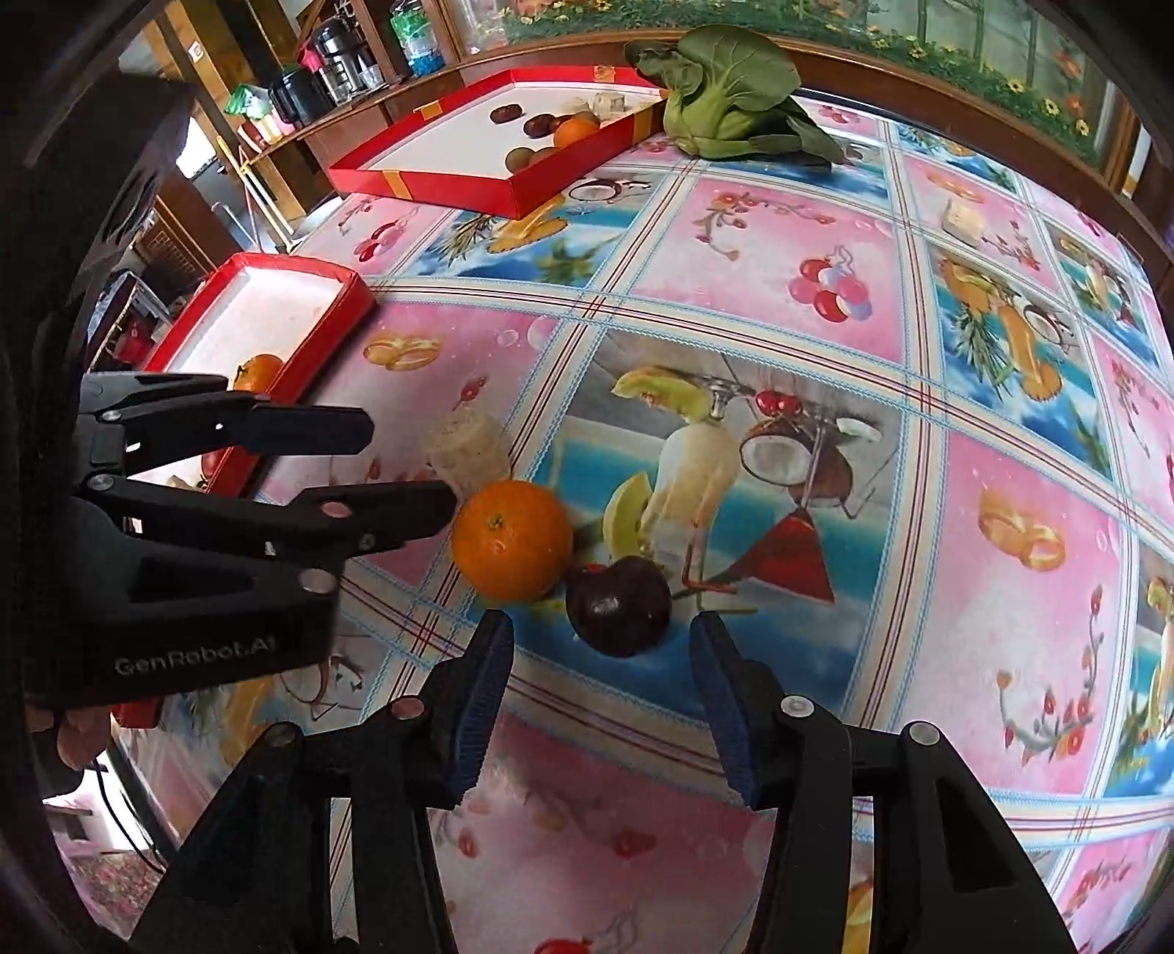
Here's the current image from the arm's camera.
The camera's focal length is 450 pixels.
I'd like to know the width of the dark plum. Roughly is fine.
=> 3 cm
